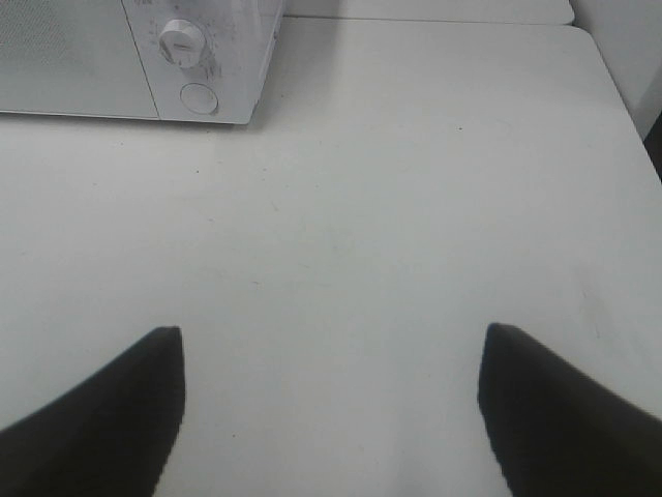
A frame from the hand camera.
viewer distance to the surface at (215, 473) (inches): 13.1
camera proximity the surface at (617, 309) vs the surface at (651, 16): surface at (617, 309)
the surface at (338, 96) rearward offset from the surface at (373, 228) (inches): 4.9
